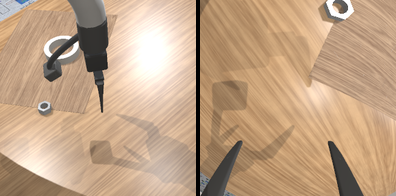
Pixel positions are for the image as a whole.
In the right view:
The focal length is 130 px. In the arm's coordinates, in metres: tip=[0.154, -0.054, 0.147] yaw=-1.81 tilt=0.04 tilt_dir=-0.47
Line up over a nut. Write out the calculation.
Nut: at (342, 3)
Spot straight below the gripper: (288, 105)
Offset right in the picture: about 0.075 m
Offset up in the picture: about 0.153 m
Picture right, in the arm's axes = (cos(yaw), sin(yaw)) = (cos(-1.81), sin(-1.81)) = (-0.237, -0.972)
Picture up, in the arm's axes = (-sin(yaw), cos(yaw)) = (0.972, -0.237)
Move = offset right * picture right + offset up * picture up = 0.075 * (-0.237, -0.972) + 0.153 * (0.972, -0.237) = (0.131, -0.109) m
New position = tip + move = (0.154, -0.054) + (0.131, -0.109) = (0.285, -0.163) m
Distance to move = sqrt(0.131^2 + (-0.109)^2) = 0.170 m
Already lined up (within 0.02 m)? 0.170 >= 0.02, so no
